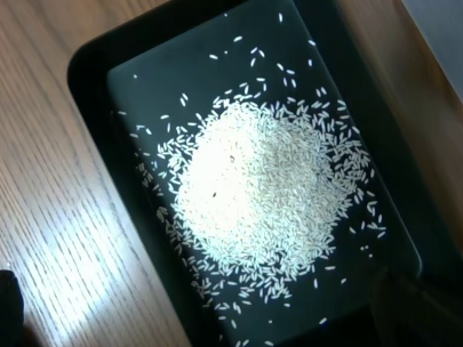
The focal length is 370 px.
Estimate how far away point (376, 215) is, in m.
0.278
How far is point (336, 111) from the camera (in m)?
0.279
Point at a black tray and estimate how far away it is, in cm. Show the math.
Position in the image: (143, 64)
Edges: (143, 242), (393, 119)
Apparent size = √((393 − 143)² + (242 − 119)²) = 279 px
Real size ≈ 19.5 cm
Distance from the camera = focal length × real size / apparent size = 370 × 19.5 / 279 = 25.9 cm
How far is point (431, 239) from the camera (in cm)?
26.3
